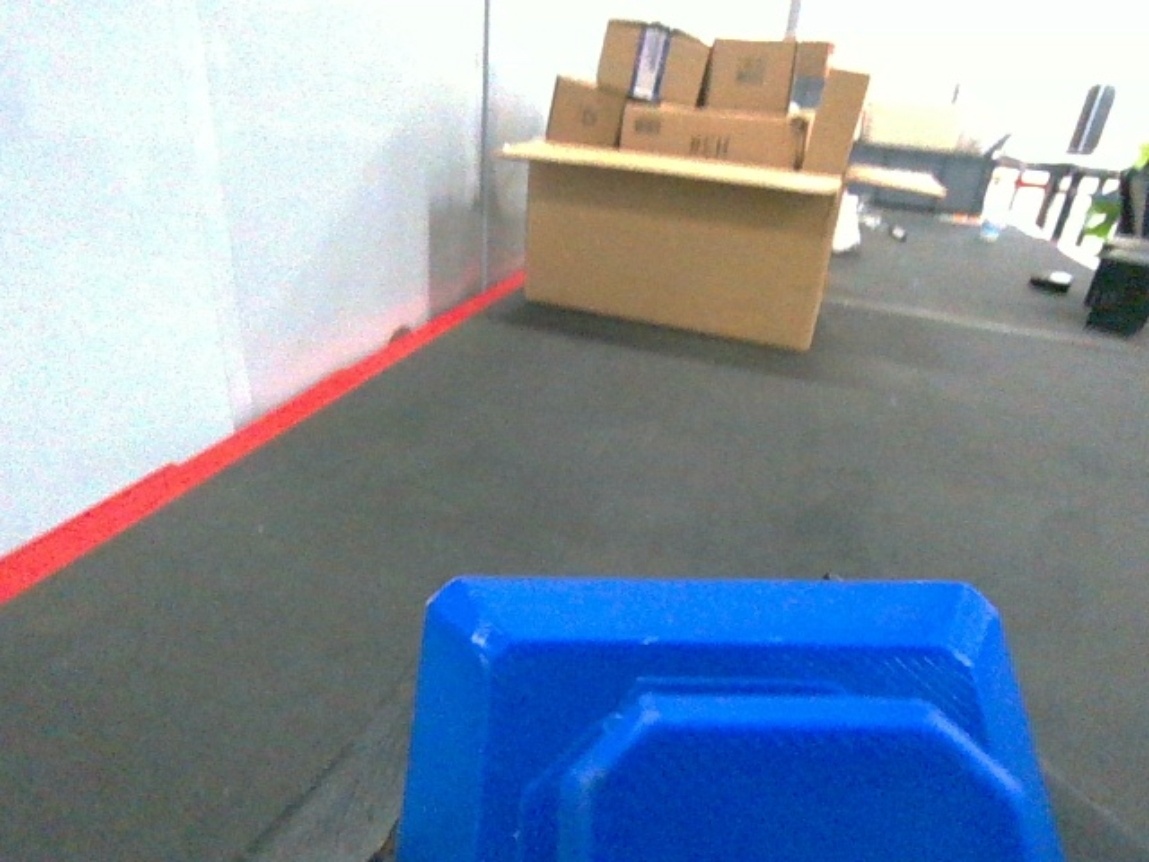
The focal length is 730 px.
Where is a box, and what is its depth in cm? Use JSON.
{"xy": [584, 112], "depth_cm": 109.8}
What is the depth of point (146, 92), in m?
0.57
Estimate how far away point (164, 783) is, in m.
0.38
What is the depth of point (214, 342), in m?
0.70
